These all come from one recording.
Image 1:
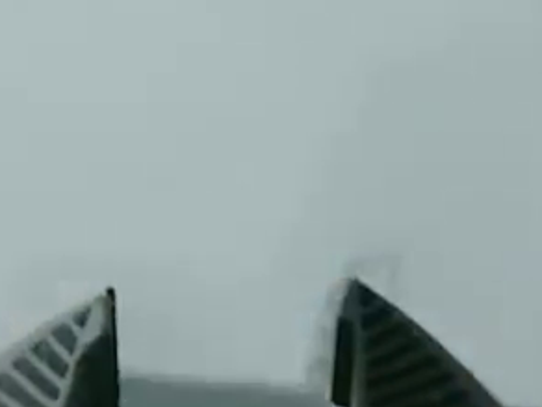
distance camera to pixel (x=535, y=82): 20 in
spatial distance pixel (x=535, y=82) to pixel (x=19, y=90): 12 in
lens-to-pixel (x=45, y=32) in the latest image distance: 16 in
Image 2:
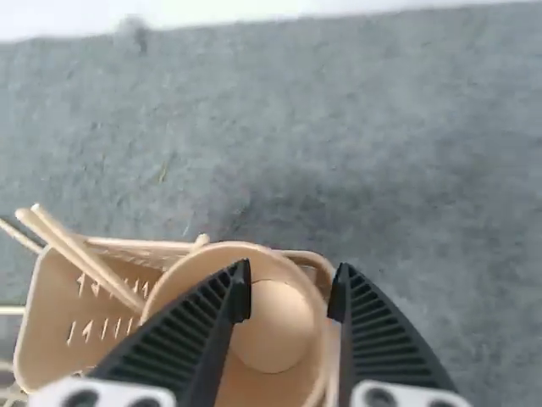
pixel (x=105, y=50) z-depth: 16 in
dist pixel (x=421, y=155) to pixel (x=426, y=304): 5 in
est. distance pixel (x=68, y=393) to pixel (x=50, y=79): 16 in
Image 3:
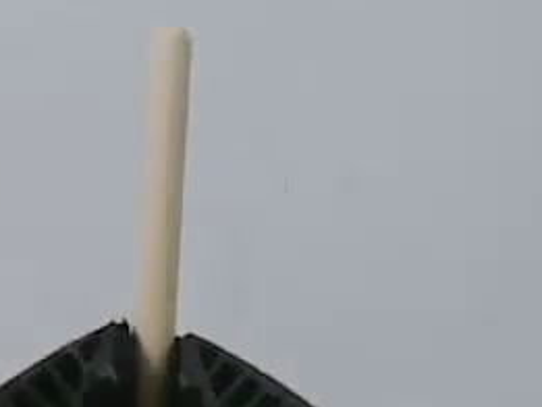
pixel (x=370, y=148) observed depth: 16 in
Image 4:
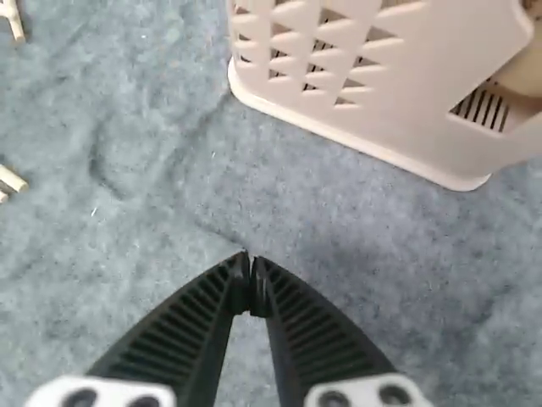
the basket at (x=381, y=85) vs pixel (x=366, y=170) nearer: the basket at (x=381, y=85)
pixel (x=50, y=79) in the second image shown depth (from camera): 16 in
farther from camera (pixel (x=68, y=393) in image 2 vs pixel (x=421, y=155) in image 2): pixel (x=421, y=155) in image 2
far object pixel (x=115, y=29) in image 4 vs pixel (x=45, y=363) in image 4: pixel (x=115, y=29) in image 4
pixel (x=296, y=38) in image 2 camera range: 15 in
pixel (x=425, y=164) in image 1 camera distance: 21 in
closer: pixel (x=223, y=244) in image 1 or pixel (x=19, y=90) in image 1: pixel (x=19, y=90) in image 1
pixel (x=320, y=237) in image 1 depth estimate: 21 in
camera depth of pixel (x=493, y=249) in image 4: 7 in
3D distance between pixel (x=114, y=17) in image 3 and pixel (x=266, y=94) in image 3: 3 in
